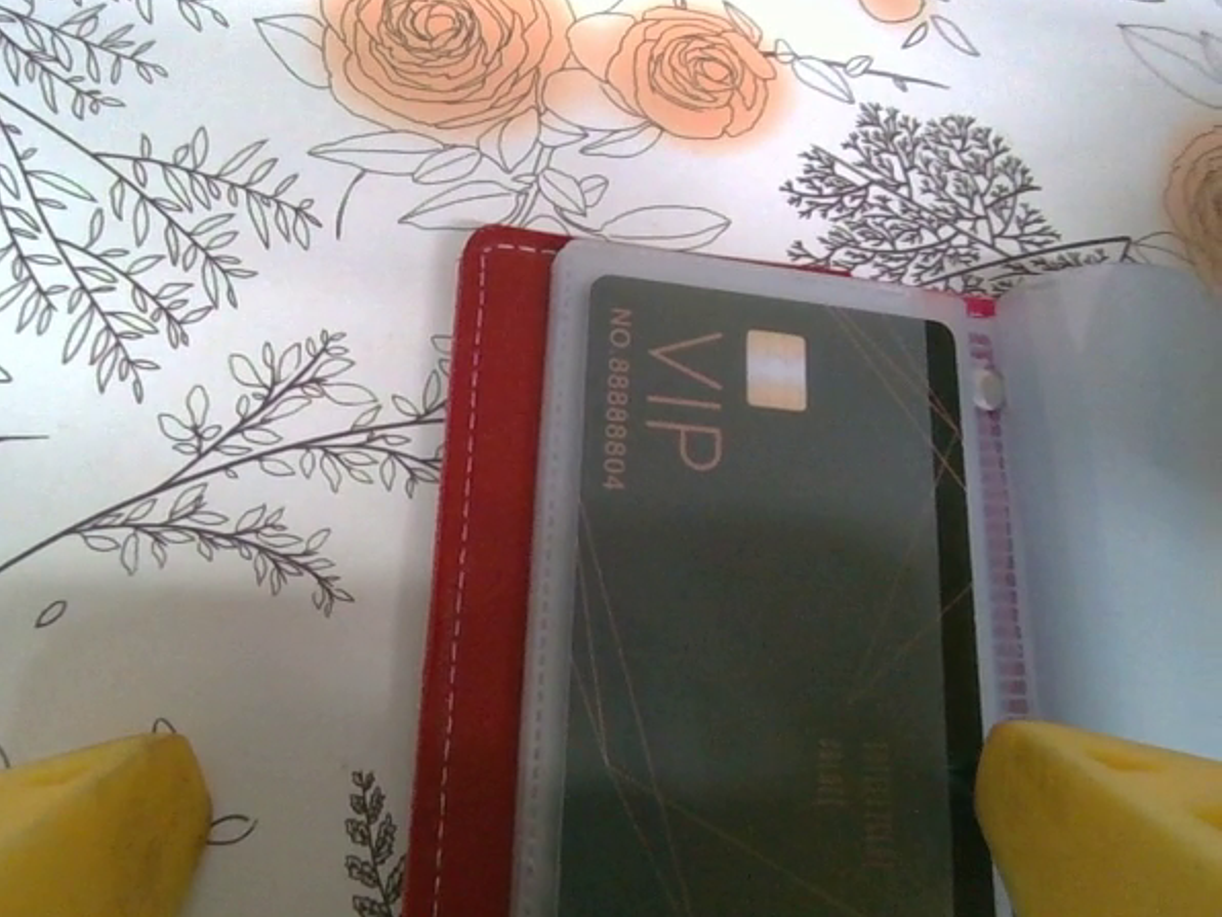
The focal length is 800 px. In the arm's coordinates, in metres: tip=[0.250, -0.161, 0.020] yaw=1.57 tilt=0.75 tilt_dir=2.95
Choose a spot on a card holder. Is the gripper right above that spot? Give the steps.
Card holder: pixel (460, 595)
Going straight down, the gripper lands at: (588, 763)
Error right in the image ≈ -0.016 m
Error up in the image ≈ 0.019 m
Image right, in the arm's axes = (cos(yaw), sin(yaw)) = (cos(1.57), sin(1.57)) = (0.001, 1.000)
Image up, in the arm's axes = (-sin(yaw), cos(yaw)) = (-1.000, 0.001)
Move = error right · image right + error up · image up = -0.016 · (0.001, 1.000) + 0.019 · (-1.000, 0.001) = (-0.019, -0.016) m
New position = tip + move = (0.250, -0.161) + (-0.019, -0.016) = (0.231, -0.177) m
Distance to move = √((-0.019)² + (-0.016)²) = 0.025 m
Lined up (within 0.02 m)? 0.025 ≥ 0.02, so no
